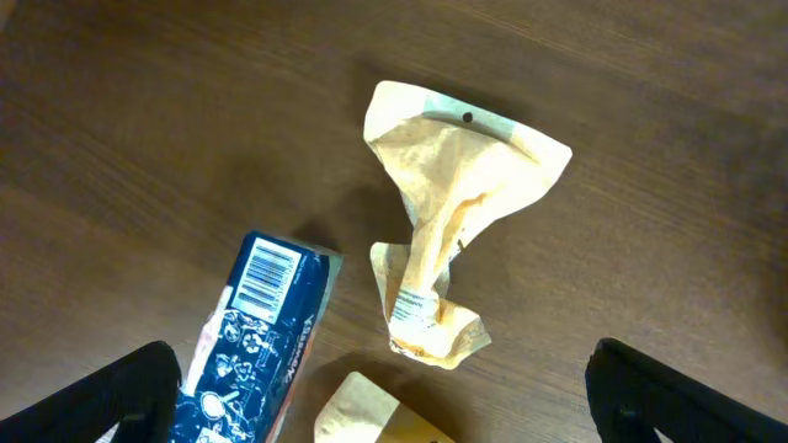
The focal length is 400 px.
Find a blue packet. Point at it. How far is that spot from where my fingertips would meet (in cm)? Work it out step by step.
Where the fingertips would meet: at (391, 363), depth ≈ 9.5 cm
Blue packet: at (259, 330), depth ≈ 24.2 cm
Ahead = object depth - fingertip depth = 24.2 - 9.5 = 14.7 cm
Right of the fingertips ≈ -8.1 cm
Down from the fingertips ≈ 3.2 cm
Straight-line distance = √(ahead² + right² + down²) = √(14.7² + (-8.1)² + 3.2²) = 17.1 cm
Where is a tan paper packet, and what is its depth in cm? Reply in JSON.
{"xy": [472, 165], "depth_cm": 26.9}
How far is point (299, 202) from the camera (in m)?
0.324
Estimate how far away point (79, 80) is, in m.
0.346
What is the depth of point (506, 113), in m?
0.325
